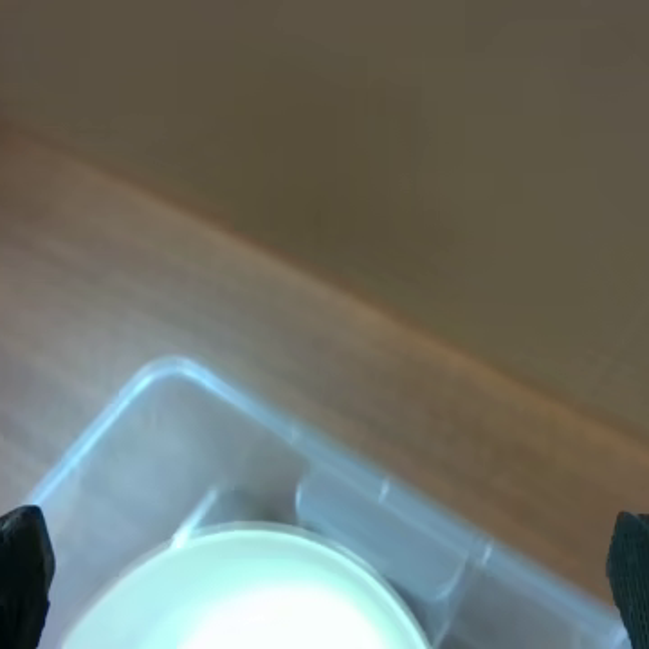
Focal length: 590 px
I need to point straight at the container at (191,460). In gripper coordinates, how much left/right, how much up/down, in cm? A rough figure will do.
Move 11 centimeters left and 19 centimeters down.
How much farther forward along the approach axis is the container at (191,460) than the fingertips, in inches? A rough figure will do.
10 inches from the fingertips.
